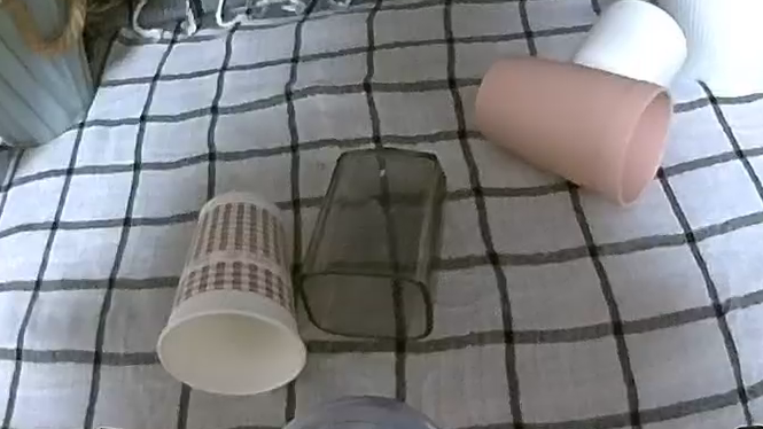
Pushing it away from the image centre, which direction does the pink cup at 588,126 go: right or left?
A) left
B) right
B
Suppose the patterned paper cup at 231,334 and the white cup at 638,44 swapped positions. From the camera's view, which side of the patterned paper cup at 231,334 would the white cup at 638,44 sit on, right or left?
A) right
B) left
B
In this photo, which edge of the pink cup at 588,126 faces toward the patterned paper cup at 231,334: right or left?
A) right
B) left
B
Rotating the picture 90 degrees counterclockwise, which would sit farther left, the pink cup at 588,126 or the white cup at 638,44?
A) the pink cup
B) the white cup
B
